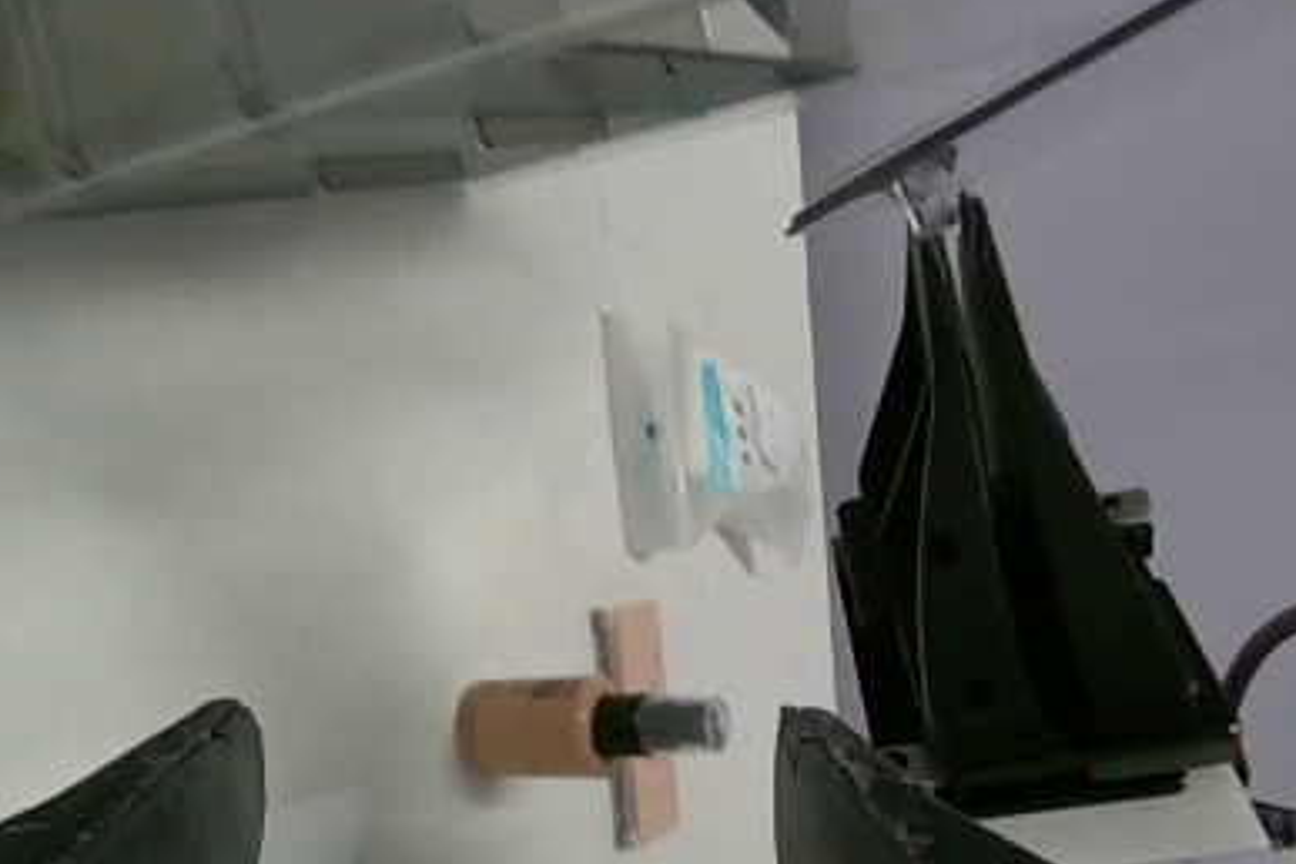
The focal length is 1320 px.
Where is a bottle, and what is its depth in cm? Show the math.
Pixel: (524, 725)
Opposite edges: (457, 726), (728, 726)
Apparent size = 728 - 457 = 271 px
Physical size ~ 9.9 cm
Distance from the camera = focal length * physical size / apparent size = 1320 * 9.9 / 271 = 48.2 cm
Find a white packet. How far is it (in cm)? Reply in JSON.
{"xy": [708, 447], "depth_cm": 60.4}
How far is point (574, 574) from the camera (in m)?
0.559
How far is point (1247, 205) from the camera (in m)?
0.777
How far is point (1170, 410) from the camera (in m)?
0.793
